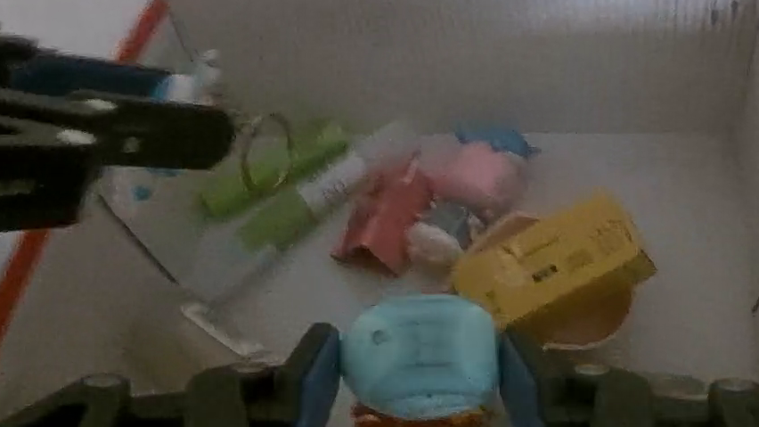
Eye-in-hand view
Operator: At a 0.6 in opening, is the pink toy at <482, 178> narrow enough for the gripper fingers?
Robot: no
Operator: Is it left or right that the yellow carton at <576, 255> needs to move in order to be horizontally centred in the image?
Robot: left
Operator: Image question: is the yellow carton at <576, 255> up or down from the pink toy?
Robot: down
